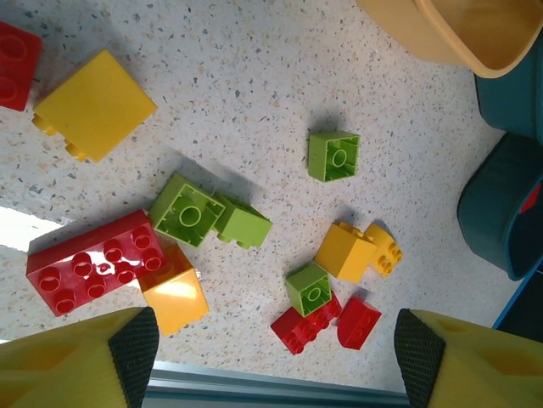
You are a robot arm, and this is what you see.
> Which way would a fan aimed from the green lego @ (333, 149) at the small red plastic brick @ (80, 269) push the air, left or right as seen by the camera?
left
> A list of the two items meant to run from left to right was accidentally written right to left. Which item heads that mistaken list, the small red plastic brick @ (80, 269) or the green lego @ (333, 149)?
the green lego
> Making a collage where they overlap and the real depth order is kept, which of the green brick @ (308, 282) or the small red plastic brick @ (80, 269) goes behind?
the green brick
